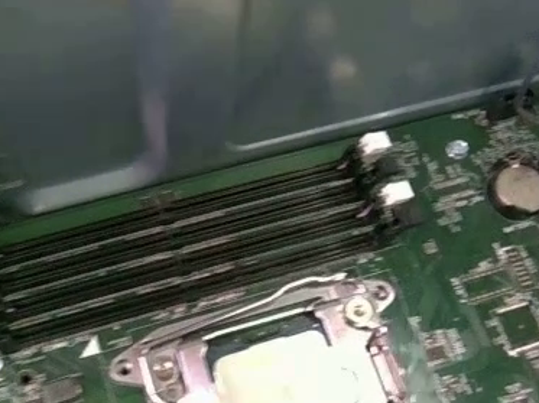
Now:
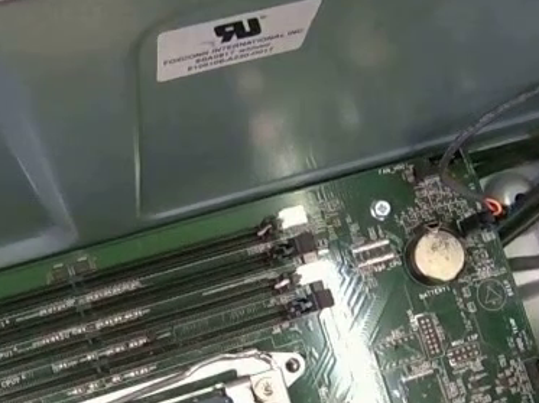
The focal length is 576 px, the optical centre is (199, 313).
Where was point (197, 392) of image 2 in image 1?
[286, 313]
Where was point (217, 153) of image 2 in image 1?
[311, 51]
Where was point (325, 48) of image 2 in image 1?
out of view
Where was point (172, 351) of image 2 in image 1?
[259, 277]
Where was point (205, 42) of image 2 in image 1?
out of view
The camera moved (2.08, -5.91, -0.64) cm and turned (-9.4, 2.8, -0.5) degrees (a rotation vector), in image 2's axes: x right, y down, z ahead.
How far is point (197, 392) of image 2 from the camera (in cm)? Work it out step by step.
Same point in image 1: (286, 313)
Lens distortion: small
Without the rotation = (286, 313) rotated by (9.4, -2.8, 0.5) degrees = (259, 219)
Disparity in y = 219 − 392 = -173 px
Pixels from centre = 219 − 313 = -94 px
Depth = (focal length × move down − pixels from centre × move ahead) / disparity = (576 × (-5.91) − (-94) × (-0.64)) / (-173) = (-3404.16 − 60.16) / (-173) = -3464.32 / (-173) = 20.0 cm
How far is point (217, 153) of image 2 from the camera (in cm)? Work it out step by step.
Same point in image 1: (311, 51)
Lens distortion: small
Without the rotation = (311, 51) rotated by (9.4, -2.8, 0.5) degrees = (294, -69)
Disparity in y = -69 − 153 = -222 px
Pixels from centre = -69 − 313 = -382 px
Depth = (focal length × move down − pixels from centre × move ahead) / disparity = (576 × (-5.91) − (-382) × (-0.64)) / (-222) = (-3404.16 − 244.48) / (-222) = -3648.64 / (-222) = 16.4 cm
